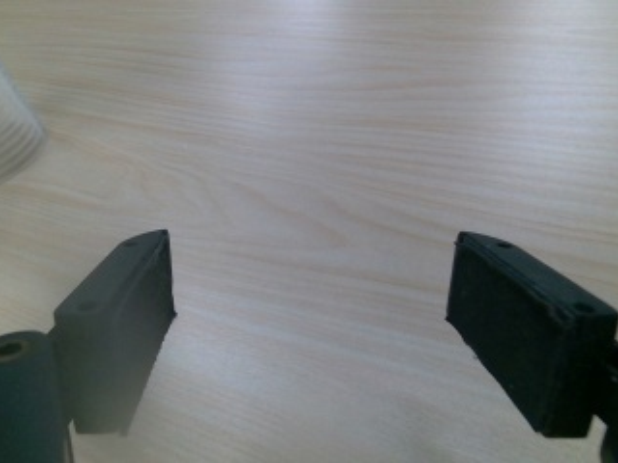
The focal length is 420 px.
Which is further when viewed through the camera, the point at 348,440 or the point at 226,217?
the point at 226,217

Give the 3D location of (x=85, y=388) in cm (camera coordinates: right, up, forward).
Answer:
(-3.7, -2.6, 6.7)

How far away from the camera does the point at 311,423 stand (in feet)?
0.459

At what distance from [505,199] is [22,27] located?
43.5 cm

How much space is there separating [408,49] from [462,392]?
0.216 m

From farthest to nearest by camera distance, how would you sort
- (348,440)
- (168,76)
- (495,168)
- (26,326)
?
(168,76), (495,168), (26,326), (348,440)

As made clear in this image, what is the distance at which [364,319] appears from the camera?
0.162 meters

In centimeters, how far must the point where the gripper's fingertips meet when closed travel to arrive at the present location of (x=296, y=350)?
5.7

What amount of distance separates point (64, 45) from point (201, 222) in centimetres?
25.9

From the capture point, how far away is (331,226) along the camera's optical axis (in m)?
0.190

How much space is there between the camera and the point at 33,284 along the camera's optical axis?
0.184 meters

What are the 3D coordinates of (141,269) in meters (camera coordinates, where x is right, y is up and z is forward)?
(-0.033, -0.007, 0.080)

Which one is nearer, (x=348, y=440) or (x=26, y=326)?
(x=348, y=440)

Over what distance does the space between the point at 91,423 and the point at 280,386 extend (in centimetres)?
8.6

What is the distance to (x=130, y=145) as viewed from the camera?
0.793 ft

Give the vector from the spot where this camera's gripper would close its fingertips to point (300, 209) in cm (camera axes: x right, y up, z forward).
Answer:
(-0.4, 1.7, 8.6)

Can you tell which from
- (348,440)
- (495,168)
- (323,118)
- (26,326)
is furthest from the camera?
(323,118)

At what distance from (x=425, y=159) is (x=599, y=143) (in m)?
0.079

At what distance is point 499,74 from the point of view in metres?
0.248

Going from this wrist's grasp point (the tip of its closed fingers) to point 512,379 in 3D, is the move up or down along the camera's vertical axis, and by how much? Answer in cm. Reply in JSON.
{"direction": "down", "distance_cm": 2.2}

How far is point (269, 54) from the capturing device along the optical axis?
290mm

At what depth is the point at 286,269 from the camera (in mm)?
179

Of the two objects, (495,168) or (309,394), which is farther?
(495,168)

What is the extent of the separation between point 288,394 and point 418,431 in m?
0.043

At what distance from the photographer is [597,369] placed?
0.072 m

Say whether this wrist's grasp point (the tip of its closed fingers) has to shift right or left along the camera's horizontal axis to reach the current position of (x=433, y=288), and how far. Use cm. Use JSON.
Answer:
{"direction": "right", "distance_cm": 4.9}

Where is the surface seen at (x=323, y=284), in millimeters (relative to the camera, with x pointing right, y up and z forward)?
(5, -22, 173)
